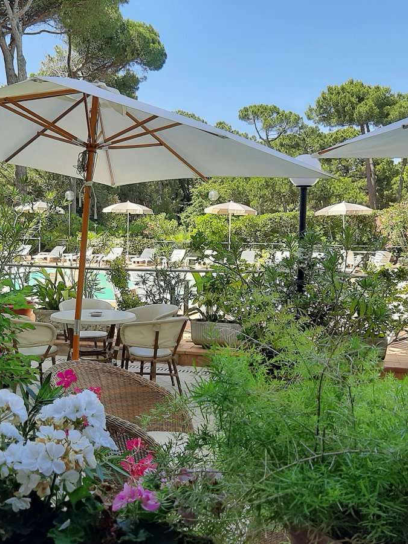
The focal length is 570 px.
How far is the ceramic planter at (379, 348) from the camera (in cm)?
464.5
